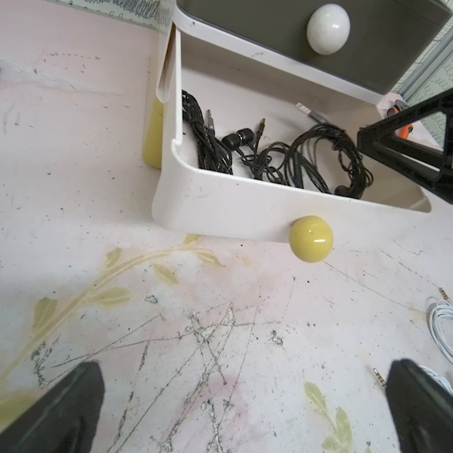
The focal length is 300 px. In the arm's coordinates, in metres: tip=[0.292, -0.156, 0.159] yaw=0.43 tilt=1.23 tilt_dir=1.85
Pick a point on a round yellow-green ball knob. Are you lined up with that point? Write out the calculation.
Round yellow-green ball knob: at (312, 239)
Going straight down, the gripper lands at: (161, 439)
Offset right in the picture: about 0.058 m
Offset up in the picture: about 0.087 m
Picture right, in the arm's axes = (cos(yaw), sin(yaw)) = (cos(0.43), sin(0.43)) = (0.909, 0.417)
Picture up, in the arm's axes = (-sin(yaw), cos(yaw)) = (-0.417, 0.909)
Move = offset right * picture right + offset up * picture up = 0.058 * (0.909, 0.417) + 0.087 * (-0.417, 0.909) = (0.016, 0.103) m
Target = tip + move = (0.292, -0.156) + (0.016, 0.103) = (0.308, -0.053) m
Length of the move = sqrt(0.016^2 + 0.103^2) = 0.104 m
Lined up (within 0.02 m)? 0.104 >= 0.02, so no
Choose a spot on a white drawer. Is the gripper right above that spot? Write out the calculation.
White drawer: at (234, 205)
Going straight down, the gripper lands at: (161, 439)
Offset right in the picture: about 0.004 m
Offset up in the picture: about 0.094 m
Picture right, in the arm's axes = (cos(yaw), sin(yaw)) = (cos(0.43), sin(0.43)) = (0.909, 0.417)
Picture up, in the arm's axes = (-sin(yaw), cos(yaw)) = (-0.417, 0.909)
Move = offset right * picture right + offset up * picture up = 0.004 * (0.909, 0.417) + 0.094 * (-0.417, 0.909) = (-0.036, 0.087) m
Target = tip + move = (0.292, -0.156) + (-0.036, 0.087) = (0.256, -0.069) m
Length of the move = sqrt((-0.036)^2 + 0.087^2) = 0.094 m
Lined up (within 0.02 m)? 0.094 >= 0.02, so no
